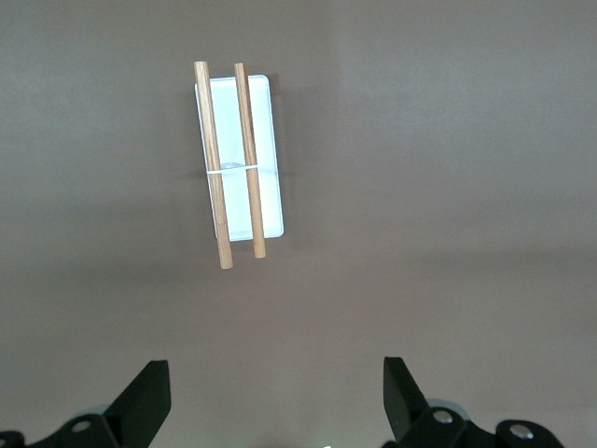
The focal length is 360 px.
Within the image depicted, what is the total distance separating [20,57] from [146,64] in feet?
0.556

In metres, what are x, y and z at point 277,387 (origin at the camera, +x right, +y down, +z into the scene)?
(-0.042, 0.283, 0.638)

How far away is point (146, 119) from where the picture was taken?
0.522 meters

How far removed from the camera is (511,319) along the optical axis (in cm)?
63.4

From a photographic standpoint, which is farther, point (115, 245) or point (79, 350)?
point (79, 350)

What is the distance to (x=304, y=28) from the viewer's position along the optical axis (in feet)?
1.664

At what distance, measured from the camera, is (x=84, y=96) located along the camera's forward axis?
510mm

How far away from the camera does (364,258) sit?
1.938 ft

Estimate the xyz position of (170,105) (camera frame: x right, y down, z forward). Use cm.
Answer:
(-18.9, -17.8, 52.0)

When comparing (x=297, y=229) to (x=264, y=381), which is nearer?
(x=297, y=229)

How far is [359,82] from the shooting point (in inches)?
20.79

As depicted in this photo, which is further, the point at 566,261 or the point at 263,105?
the point at 566,261

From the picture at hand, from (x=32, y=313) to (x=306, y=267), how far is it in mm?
449

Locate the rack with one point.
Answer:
[238,159]

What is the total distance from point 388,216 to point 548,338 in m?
0.385

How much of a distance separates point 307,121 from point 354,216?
0.162 m

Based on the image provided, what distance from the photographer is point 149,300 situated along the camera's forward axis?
0.586 m

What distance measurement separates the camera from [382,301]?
0.611m
